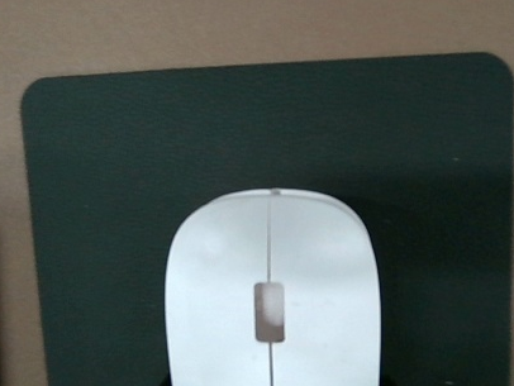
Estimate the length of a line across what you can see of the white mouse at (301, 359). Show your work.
Actual span ≈ 5.7 cm
Endpoints: (170, 359), (379, 359)
Span in pixels = 379 − 170 = 209 px
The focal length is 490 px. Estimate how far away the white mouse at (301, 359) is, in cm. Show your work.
Depth = focal length × actual span ÷ span in pixels = 490 × 5.7 ÷ 209 = 13.4 cm
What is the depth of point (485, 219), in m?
0.157
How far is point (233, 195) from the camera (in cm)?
13.1
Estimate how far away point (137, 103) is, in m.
0.163
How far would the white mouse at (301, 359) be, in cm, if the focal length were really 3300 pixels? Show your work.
Depth = focal length × actual span ÷ span in pixels = 3300 × 5.7 ÷ 209 = 90.0 cm
